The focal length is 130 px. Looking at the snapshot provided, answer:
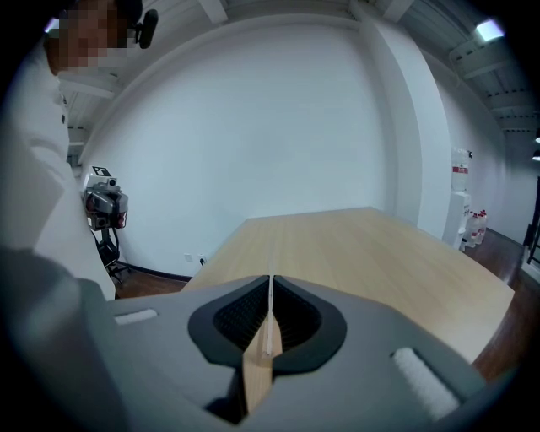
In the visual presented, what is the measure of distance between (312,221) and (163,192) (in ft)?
4.520

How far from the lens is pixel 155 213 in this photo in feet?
3.640

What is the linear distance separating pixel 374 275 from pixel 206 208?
1154 millimetres

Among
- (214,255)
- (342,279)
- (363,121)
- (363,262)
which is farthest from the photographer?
(363,121)

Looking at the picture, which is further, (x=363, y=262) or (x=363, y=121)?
(x=363, y=121)

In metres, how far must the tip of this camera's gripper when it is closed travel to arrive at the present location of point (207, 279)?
0.373

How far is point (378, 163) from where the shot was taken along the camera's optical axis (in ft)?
2.587

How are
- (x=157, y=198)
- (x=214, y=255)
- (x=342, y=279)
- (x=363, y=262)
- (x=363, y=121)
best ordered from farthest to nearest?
(x=157, y=198) > (x=363, y=121) > (x=214, y=255) > (x=363, y=262) > (x=342, y=279)

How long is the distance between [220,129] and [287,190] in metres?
0.698

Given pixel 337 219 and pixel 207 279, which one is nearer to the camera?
pixel 207 279

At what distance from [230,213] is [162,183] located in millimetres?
793

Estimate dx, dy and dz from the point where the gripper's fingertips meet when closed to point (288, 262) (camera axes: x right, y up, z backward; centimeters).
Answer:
(6.7, -11.6, -30.9)

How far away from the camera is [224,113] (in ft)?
2.613

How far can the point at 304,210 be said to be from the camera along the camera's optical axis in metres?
0.945

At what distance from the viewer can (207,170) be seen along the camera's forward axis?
935mm

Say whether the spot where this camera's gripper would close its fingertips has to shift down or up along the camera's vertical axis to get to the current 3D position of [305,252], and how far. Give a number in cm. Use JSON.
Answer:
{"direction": "down", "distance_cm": 9.5}

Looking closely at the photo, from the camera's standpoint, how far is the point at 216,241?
1107 mm

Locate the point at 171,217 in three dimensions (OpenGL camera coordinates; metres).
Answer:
(-1.010, -0.038, -1.098)

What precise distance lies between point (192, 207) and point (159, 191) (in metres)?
0.463

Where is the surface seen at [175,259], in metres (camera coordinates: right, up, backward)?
(-1.147, -0.548, -1.257)

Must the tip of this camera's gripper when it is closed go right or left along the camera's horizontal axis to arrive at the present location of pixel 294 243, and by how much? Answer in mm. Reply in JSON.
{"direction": "right", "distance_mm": 109}

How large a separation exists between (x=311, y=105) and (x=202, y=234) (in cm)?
140.4

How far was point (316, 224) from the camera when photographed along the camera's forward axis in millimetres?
707

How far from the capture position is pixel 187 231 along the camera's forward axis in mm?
1119

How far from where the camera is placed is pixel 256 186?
93.2 cm

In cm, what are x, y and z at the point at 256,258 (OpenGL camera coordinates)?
(-5.8, -17.1, -46.5)

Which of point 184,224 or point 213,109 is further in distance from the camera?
point 184,224
